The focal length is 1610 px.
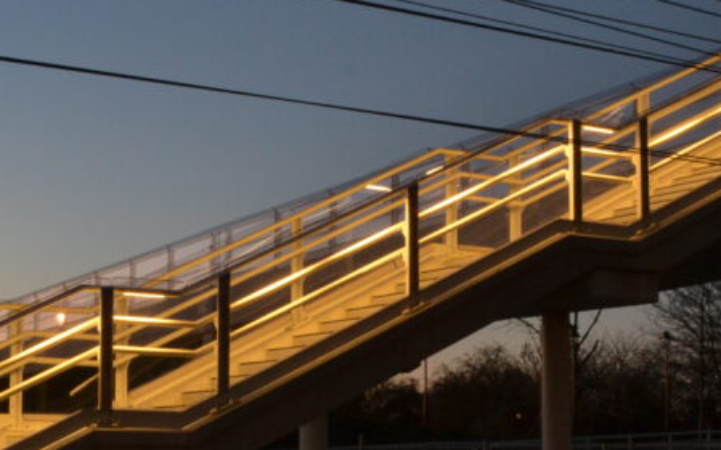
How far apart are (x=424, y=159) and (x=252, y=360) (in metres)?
4.66

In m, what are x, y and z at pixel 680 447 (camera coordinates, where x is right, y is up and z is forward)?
(5.82, -4.07, 29.82)

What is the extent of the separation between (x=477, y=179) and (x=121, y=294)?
5.82m

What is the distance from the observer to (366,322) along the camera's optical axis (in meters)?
17.0

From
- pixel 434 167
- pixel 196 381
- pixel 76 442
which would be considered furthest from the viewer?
pixel 434 167

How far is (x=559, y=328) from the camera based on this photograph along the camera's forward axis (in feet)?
65.7

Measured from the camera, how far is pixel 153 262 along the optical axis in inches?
973

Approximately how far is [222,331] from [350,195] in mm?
4848

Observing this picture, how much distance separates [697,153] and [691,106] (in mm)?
991

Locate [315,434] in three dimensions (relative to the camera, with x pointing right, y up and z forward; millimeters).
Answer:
(-912, -4266, 32647)

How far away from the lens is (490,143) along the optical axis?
21.5 metres

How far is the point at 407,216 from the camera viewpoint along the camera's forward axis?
17530mm

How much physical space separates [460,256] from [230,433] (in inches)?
185

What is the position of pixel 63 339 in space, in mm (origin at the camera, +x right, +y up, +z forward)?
(-2867, -1106, 15353)

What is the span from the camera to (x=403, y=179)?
21.6 m

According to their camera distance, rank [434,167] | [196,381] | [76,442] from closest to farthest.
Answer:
1. [76,442]
2. [196,381]
3. [434,167]

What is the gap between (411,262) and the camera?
57.6 feet

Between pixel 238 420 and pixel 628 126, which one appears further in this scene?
pixel 628 126

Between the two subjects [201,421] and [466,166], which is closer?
[201,421]

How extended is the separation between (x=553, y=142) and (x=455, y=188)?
5.50 feet

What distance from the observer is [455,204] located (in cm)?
1942

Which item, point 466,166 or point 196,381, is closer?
point 196,381

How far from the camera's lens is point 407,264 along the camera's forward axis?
17583 mm
